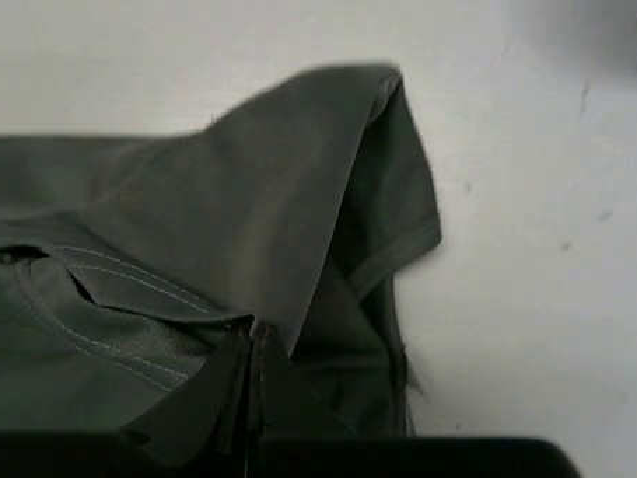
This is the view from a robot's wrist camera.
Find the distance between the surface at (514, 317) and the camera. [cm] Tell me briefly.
It's about 26.2 cm away.
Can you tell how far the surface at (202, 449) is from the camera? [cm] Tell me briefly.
Its depth is about 6.4 cm.
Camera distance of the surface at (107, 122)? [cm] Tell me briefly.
Estimated at 28.3 cm.
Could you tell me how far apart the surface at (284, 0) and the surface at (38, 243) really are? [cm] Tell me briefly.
About 16.6 cm.
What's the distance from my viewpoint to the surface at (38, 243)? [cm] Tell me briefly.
Approximately 23.9 cm.
